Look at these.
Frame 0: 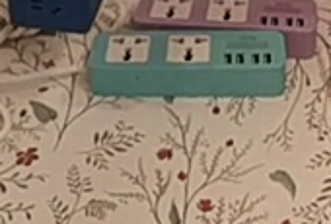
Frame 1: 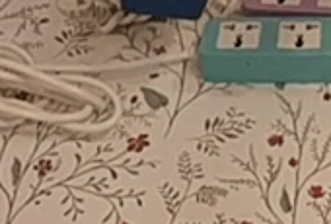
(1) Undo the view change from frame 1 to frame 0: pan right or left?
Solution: left
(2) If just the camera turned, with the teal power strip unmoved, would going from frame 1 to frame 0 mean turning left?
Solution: no
